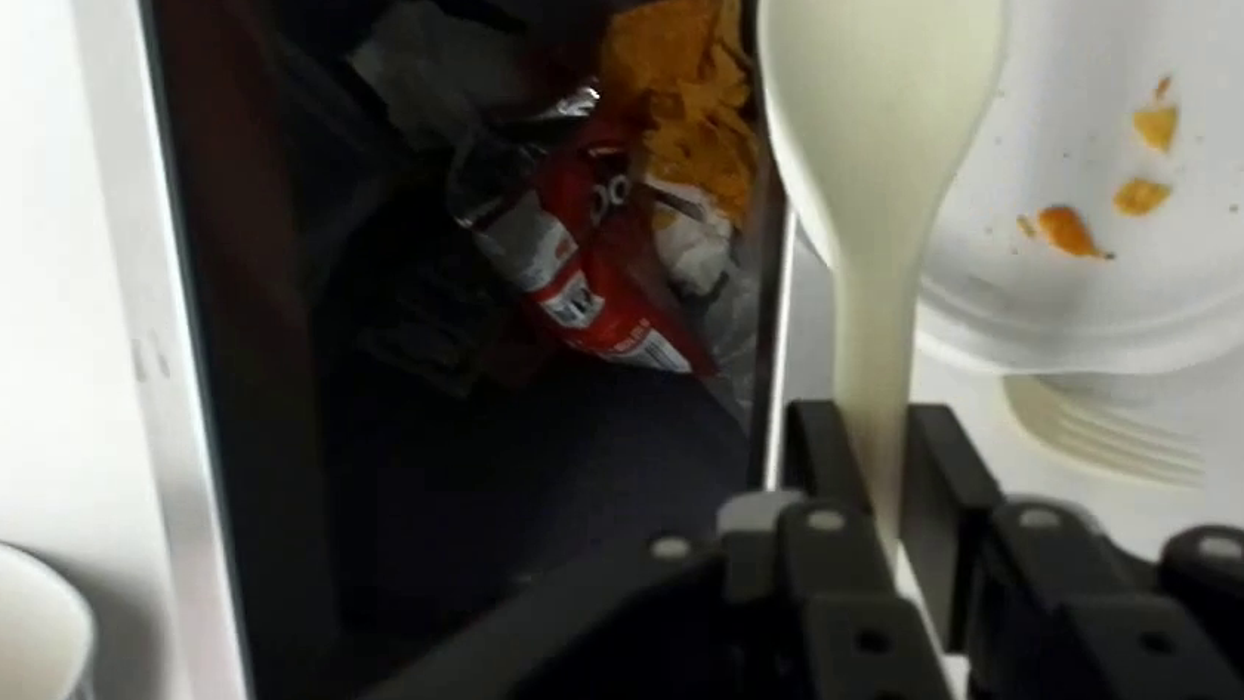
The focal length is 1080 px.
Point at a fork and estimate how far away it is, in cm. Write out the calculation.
Location: (1092, 432)
Endpoints: (1006, 400), (1202, 477)
Apparent span = √((1202 - 1006)² + (477 - 400)²) = 211 px
Actual span ≈ 5.7 cm
Distance = focal length × actual span / apparent span = 1080 × 5.7 / 211 = 29.2 cm
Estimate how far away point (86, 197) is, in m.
0.276
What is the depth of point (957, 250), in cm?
25.9
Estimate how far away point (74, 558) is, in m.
0.320
